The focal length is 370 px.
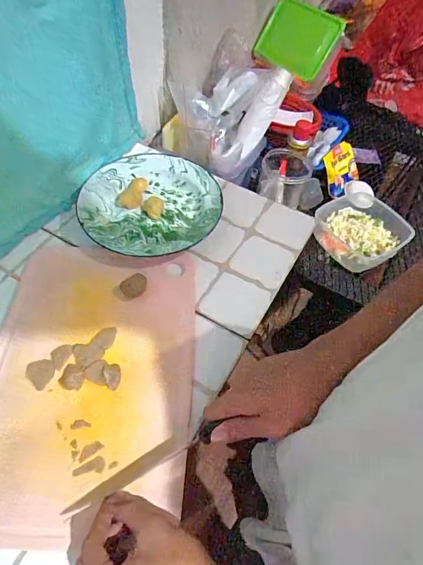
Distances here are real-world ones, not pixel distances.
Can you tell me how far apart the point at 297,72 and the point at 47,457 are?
120.3 centimetres

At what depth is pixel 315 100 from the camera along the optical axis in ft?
3.13

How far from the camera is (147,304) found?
0.48 metres

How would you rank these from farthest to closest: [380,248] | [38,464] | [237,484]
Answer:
[380,248], [237,484], [38,464]

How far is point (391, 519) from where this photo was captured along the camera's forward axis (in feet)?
0.73

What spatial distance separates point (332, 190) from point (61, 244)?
0.63 metres

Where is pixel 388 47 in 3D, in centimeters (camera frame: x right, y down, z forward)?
(48.3, -63.9, 100.8)

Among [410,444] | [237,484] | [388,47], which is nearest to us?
[410,444]

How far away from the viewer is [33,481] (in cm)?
36.6

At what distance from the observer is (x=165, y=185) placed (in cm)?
61.3

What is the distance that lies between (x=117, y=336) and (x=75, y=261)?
0.425 ft

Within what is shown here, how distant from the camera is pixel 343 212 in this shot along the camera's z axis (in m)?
0.79

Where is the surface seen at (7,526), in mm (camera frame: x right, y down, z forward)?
(-190, 226, 344)

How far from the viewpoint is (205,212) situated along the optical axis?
0.56m

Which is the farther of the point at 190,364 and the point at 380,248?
the point at 380,248

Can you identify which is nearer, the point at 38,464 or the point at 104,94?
the point at 38,464

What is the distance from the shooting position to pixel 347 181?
0.90 meters

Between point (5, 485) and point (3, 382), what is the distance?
0.11 m

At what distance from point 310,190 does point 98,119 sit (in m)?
0.47

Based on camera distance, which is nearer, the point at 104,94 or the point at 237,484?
the point at 237,484

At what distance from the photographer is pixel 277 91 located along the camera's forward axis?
2.296ft

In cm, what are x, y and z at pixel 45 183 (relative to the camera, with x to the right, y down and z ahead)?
(-24.1, -14.3, 53.8)

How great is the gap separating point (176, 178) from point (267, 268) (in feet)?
0.71
